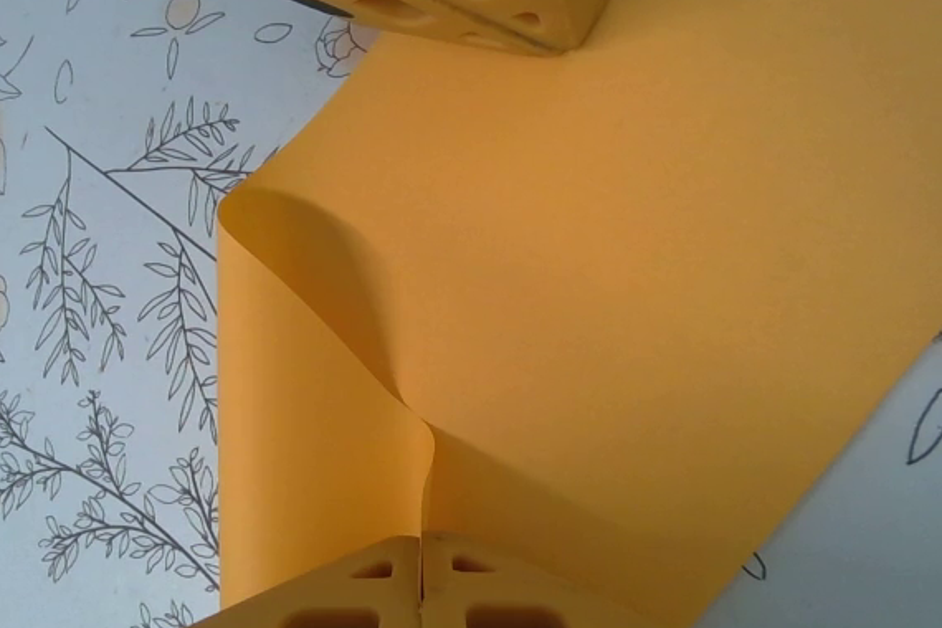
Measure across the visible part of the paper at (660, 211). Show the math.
Physical size ≈ 7.5 cm
Opposite edges: (499, 55), (868, 413)
Apparent size = sqrt((868 - 499)^2 + (413 - 55)^2) = 514 px
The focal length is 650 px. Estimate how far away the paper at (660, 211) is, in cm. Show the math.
Distance = focal length * physical size / apparent size = 650 * 7.5 / 514 = 9.5 cm
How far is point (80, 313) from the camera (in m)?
0.13
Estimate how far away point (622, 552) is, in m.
0.09
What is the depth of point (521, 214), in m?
0.10
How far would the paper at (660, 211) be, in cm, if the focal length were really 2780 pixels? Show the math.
Distance = focal length * physical size / apparent size = 2780 * 7.5 / 514 = 40.6 cm
